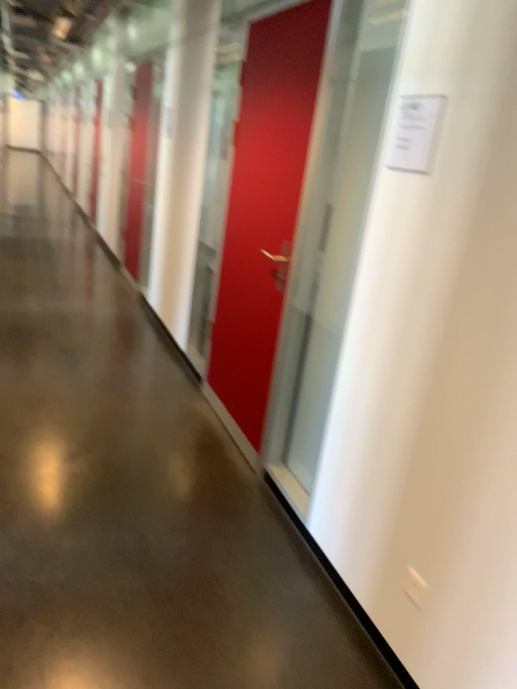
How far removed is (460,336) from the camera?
1.58 metres

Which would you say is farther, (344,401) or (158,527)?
(158,527)

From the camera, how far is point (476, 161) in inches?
59.7

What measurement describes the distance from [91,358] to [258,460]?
1645 mm

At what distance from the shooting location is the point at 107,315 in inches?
191

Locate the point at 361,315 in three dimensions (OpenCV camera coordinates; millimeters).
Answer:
(346, -74, 1930)

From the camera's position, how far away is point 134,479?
263 cm

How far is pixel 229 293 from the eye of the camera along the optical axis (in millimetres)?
2908

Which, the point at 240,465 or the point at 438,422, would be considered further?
the point at 240,465

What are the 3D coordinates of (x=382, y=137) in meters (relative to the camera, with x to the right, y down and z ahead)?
(0.40, -0.64, 1.84)

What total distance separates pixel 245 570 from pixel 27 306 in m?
3.31

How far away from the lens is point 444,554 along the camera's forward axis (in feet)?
5.10

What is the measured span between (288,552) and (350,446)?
0.62 meters

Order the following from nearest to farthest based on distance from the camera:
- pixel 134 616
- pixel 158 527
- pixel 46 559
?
pixel 134 616 → pixel 46 559 → pixel 158 527

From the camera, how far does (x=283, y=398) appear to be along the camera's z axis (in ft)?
8.84

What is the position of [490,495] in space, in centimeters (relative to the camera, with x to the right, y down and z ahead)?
(58, 39, 143)

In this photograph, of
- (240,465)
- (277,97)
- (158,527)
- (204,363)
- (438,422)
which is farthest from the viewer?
(204,363)

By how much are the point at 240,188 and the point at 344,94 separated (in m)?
0.76

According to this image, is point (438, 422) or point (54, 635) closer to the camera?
point (438, 422)

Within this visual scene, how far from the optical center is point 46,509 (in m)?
2.32

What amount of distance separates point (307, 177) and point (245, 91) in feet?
2.18

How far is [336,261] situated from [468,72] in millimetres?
945

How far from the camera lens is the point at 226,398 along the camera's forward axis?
3.11 m
